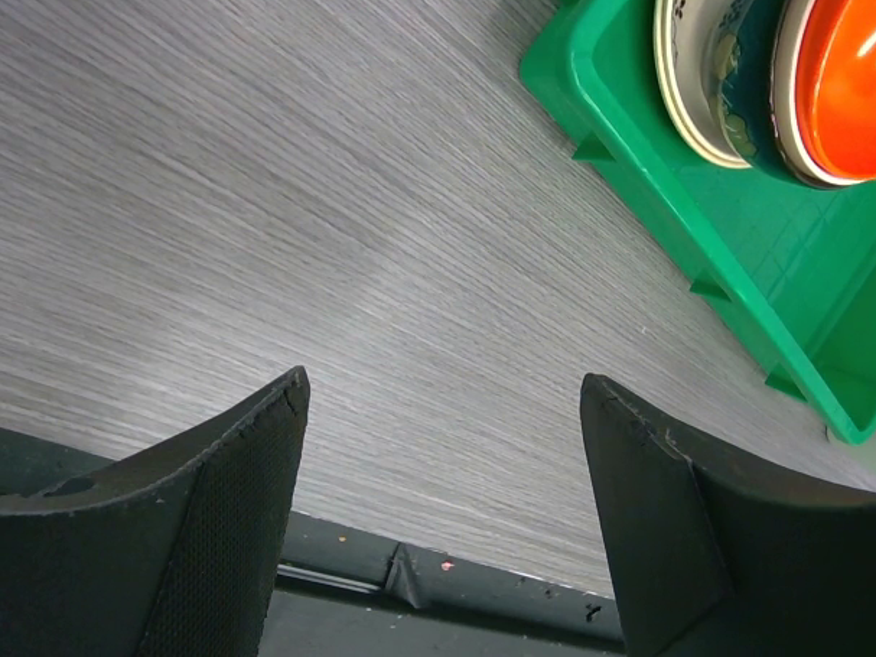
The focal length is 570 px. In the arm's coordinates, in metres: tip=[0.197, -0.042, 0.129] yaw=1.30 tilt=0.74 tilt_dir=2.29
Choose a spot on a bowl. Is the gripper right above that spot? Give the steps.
Bowl: pixel (860, 58)
Going straight down, the gripper lands at: (330, 286)
Offset right in the picture ≈ 0.204 m
Offset up in the picture ≈ 0.097 m
Picture right, in the arm's axes = (cos(yaw), sin(yaw)) = (cos(1.30), sin(1.30)) = (0.267, 0.964)
Picture up, in the arm's axes = (-sin(yaw), cos(yaw)) = (-0.964, 0.267)
Move = offset right × picture right + offset up × picture up = 0.204 × (0.267, 0.964) + 0.097 × (-0.964, 0.267) = (-0.039, 0.223) m
Target = tip + move = (0.197, -0.042) + (-0.039, 0.223) = (0.158, 0.181) m
Distance to move = √((-0.039)² + 0.223²) = 0.226 m
Lined up (within 0.02 m)? 0.226 ≥ 0.02, so no
